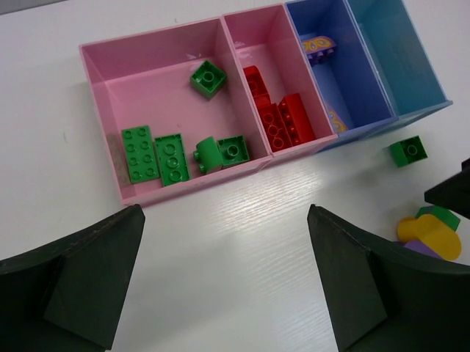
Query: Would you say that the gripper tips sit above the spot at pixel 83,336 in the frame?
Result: Yes
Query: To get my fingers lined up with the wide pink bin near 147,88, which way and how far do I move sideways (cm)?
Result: 10.3 cm to the left
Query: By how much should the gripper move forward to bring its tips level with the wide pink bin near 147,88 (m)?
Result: 0.230 m
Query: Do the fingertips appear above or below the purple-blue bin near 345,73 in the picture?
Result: Below
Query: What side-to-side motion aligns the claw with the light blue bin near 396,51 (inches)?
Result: 8.6 in to the right
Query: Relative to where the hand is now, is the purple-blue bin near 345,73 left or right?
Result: Right
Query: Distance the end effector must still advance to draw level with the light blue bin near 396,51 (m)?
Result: 0.282 m
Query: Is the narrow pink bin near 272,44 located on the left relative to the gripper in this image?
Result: No
